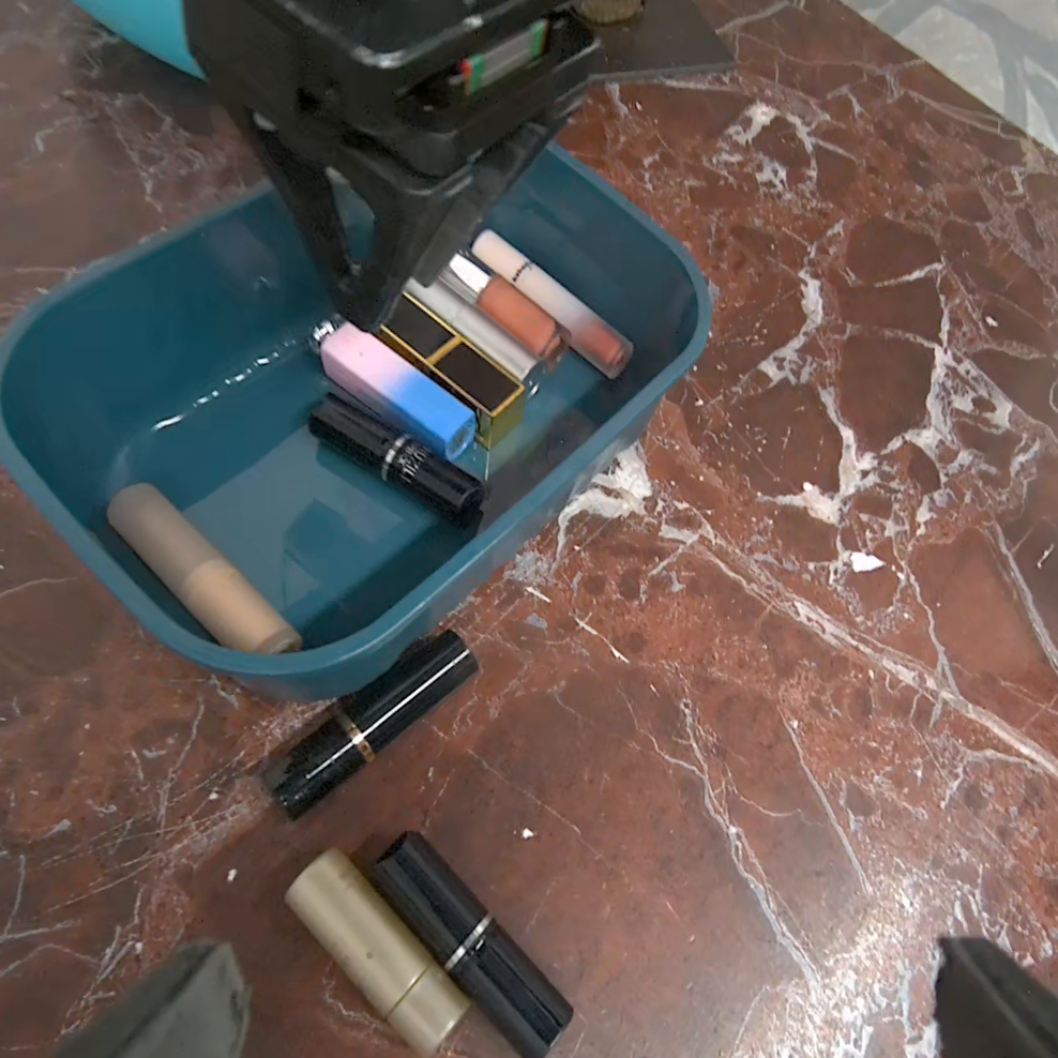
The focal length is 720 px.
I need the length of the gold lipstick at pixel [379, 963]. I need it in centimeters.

6.5 cm

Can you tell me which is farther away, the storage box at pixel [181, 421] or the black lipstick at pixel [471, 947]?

The storage box

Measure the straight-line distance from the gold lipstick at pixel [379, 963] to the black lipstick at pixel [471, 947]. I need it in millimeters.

28 mm

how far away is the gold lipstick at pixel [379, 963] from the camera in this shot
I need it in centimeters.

21.9 cm

